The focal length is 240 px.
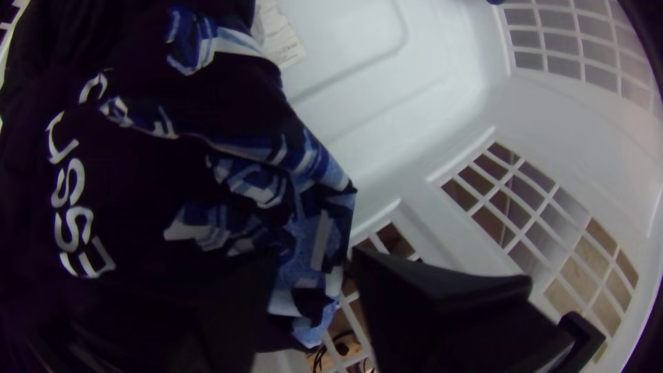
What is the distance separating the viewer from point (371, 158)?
16.3 centimetres

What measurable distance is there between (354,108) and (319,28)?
2.16 inches

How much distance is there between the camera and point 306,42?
0.117 m

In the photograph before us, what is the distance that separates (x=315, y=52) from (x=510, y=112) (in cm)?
17.4

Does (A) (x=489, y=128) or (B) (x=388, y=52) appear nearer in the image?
(B) (x=388, y=52)

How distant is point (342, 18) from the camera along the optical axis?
0.114 m

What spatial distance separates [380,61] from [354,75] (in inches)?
0.82

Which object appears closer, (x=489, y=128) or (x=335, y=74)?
(x=335, y=74)

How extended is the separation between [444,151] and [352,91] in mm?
86

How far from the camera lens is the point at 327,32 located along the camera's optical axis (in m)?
0.117

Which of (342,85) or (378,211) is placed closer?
(342,85)

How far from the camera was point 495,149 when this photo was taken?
0.512 feet

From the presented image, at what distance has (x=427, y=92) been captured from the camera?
0.149m

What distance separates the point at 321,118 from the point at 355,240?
0.269ft

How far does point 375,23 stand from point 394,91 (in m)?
0.048

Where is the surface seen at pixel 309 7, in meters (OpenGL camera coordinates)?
(-0.003, 0.104, -0.107)

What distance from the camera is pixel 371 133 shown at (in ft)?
0.506

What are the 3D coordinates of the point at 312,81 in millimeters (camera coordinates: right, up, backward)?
(-1, 64, -129)

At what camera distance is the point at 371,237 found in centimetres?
15.2

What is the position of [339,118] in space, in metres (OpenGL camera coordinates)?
(0.015, 0.045, -0.144)

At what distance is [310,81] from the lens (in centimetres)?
12.9
